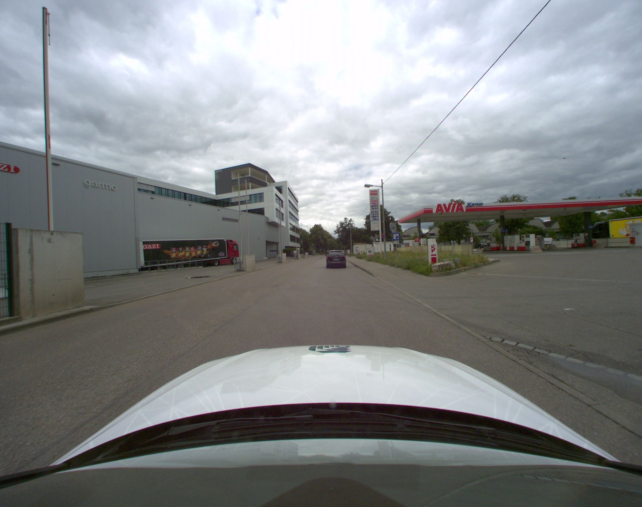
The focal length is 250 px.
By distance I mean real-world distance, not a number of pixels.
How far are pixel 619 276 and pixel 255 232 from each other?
161ft

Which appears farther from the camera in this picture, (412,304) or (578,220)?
(578,220)

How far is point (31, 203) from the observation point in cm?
1899

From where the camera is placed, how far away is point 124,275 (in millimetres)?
23959

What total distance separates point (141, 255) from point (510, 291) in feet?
104

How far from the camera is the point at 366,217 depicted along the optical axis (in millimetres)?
73434

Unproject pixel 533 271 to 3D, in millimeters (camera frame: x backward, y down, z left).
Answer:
(-11609, 806, -9939)

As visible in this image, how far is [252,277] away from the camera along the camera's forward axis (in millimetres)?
15535

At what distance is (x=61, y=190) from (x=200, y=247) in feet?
49.1

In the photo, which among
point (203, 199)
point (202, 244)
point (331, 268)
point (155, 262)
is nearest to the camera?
point (331, 268)

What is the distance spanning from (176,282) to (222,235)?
31.1 m

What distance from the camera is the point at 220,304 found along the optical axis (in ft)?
25.1

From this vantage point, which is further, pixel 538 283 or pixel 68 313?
pixel 538 283

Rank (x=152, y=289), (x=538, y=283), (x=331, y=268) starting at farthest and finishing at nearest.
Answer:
(x=331, y=268), (x=152, y=289), (x=538, y=283)

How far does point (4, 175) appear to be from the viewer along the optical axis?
58.4ft

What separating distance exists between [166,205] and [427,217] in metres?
34.3

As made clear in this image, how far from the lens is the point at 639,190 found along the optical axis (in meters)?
70.9

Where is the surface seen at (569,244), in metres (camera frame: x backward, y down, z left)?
(-34.86, -1.26, -35.01)

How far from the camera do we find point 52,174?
704cm

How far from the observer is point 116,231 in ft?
78.5

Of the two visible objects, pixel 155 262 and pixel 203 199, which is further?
pixel 203 199

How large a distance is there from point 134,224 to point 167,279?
516 inches

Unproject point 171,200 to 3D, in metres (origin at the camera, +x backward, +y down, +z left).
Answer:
(-34.93, -7.16, 20.51)
